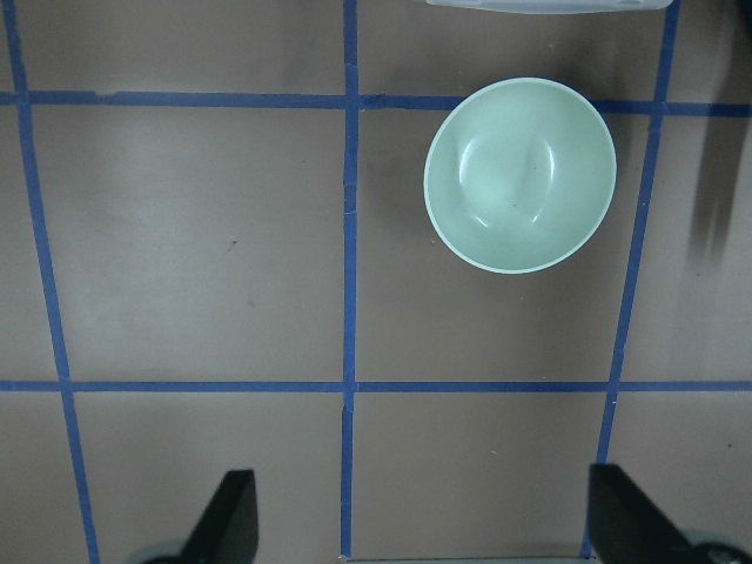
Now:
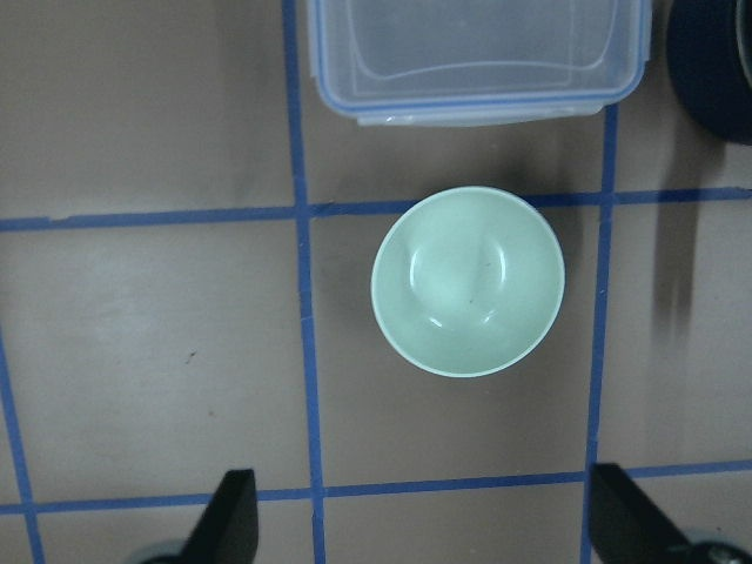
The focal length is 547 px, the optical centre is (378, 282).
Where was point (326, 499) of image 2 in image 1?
[356, 394]
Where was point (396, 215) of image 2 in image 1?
[447, 110]
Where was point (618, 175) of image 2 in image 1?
[672, 85]
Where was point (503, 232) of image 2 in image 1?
[554, 132]
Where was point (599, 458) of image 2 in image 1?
[623, 371]
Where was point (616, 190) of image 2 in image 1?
[668, 100]
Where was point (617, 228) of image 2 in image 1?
[666, 139]
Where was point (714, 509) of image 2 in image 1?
[728, 427]
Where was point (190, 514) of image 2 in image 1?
[225, 399]
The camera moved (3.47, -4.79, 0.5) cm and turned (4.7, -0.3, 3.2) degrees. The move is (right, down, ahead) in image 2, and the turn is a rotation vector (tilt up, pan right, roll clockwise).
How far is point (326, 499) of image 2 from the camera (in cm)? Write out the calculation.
Same point in image 1: (356, 394)
Lens distortion: small
Without the rotation = (356, 394) rotated by (-4.7, 0.3, -3.2) degrees = (366, 443)
Parallax in y = 443 - 499 = -56 px
Pixels from centre = 443 - 282 = 161 px
Depth = (focal length * move down - pixels from centre * move ahead) / parallax = (547 * (-4.79) - 161 * 0.5) / (-56) = (-2620.13 - 80.5) / (-56) = -2700.63 / (-56) = 48.2 cm
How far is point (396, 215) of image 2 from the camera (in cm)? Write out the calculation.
Same point in image 1: (447, 110)
Lens distortion: small
Without the rotation = (447, 110) rotated by (-4.7, 0.3, -3.2) degrees = (440, 155)
Parallax in y = 155 - 215 = -60 px
Pixels from centre = 155 - 282 = -127 px
Depth = (focal length * move down - pixels from centre * move ahead) / parallax = (547 * (-4.79) - (-127) * 0.5) / (-60) = (-2620.13 - (-63.5)) / (-60) = -2556.63 / (-60) = 42.6 cm
